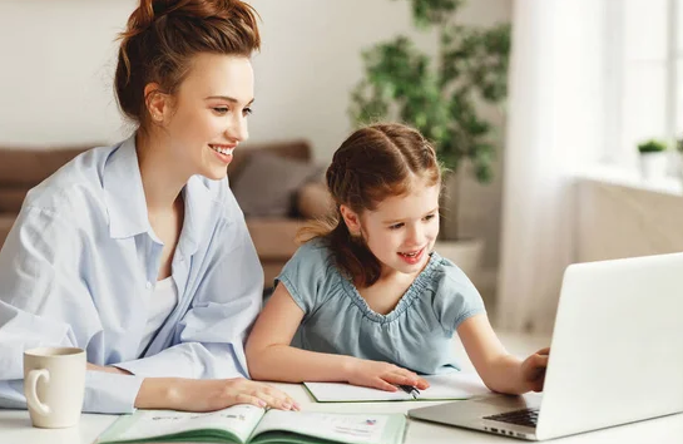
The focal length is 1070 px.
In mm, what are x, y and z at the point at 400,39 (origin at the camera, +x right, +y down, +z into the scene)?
(283, -875, 5135)

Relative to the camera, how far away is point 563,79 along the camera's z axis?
468cm

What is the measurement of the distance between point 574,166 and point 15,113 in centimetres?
301

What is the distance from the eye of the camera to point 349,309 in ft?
5.42

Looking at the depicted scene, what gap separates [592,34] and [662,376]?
3.67 metres

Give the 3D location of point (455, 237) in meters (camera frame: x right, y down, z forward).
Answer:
(0.58, 0.08, 5.46)

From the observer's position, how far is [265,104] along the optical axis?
589cm

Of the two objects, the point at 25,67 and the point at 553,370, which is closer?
the point at 553,370

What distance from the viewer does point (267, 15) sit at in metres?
5.83

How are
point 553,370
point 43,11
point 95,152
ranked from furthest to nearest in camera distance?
point 43,11, point 95,152, point 553,370

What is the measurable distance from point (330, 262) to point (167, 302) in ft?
0.88

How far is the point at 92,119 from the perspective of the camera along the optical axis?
5822 millimetres

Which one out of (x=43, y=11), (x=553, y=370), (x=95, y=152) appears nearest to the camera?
(x=553, y=370)

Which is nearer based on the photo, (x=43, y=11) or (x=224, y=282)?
(x=224, y=282)

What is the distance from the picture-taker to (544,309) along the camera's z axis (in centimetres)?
474

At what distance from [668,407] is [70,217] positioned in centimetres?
80

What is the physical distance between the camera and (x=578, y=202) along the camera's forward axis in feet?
15.7

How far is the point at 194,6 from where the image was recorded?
152 centimetres

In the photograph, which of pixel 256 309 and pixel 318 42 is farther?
pixel 318 42

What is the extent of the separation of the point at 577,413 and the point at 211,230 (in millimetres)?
688

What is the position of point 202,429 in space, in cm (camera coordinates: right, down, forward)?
(-15, 22, 114)

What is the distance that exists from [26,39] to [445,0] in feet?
7.47

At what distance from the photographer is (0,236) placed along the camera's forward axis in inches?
190
